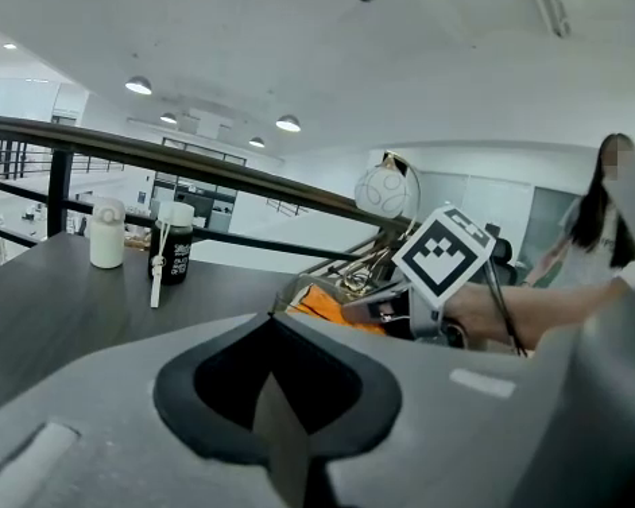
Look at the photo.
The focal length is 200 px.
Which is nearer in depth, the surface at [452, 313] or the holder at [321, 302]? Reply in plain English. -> Looking at the surface at [452, 313] and the holder at [321, 302], what sits nearer the lens is the surface at [452, 313].
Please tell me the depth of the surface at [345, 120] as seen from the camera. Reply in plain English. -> The distance from the camera to the surface at [345, 120] is 3391 mm.
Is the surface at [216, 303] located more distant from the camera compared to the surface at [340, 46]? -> no
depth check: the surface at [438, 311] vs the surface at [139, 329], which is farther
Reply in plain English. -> As for the surface at [438, 311] and the surface at [139, 329], the farther away is the surface at [139, 329].
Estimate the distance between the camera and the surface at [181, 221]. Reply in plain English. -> The surface at [181, 221] lies at roughly 317 mm from the camera.
